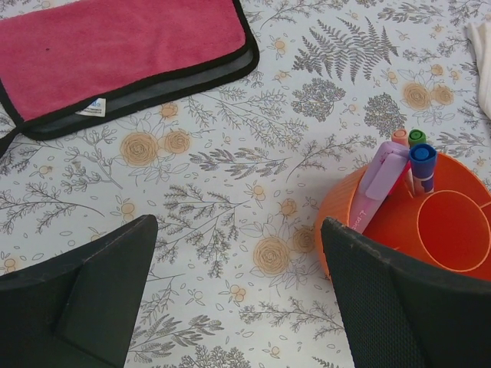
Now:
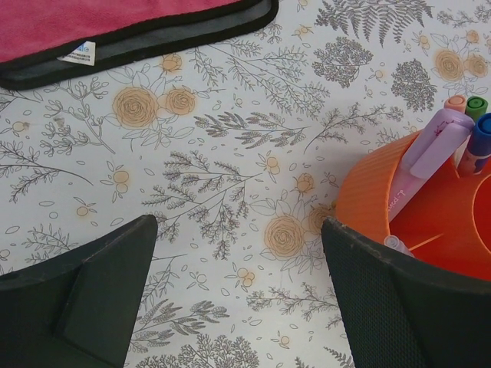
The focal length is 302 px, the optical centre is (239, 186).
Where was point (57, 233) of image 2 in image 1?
hidden
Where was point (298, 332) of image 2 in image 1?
[287, 343]
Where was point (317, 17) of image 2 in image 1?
[294, 63]
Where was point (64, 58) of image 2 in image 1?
[81, 112]
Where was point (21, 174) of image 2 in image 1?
[45, 209]
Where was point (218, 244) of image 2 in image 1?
[212, 264]
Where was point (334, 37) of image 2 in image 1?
[310, 78]
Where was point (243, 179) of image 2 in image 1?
[233, 206]
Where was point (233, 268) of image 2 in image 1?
[226, 285]
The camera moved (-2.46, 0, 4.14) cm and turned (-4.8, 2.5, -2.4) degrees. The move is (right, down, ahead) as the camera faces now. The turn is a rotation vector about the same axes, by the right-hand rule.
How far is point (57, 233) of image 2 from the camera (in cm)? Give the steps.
Match in image 1: hidden, so can't triangulate
Estimated depth ≈ 24.6 cm
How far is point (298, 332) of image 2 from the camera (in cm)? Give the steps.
Match in image 1: (287, 343)
Lens distortion: small
Corrected for the turn = (287, 343) rotated by (4.8, -2.5, 2.4) degrees = (266, 313)
Disparity in x = 266 − 298 = -32 px
Pixels from centre = 266 − 239 = 27 px
Depth = (focal length × move right − pixels from centre × move ahead) / disparity = (302 × (-2.46) − 27 × 4.14) / (-32) = (-742.92 − 111.78) / (-32) = -854.7 / (-32) = 26.7 cm
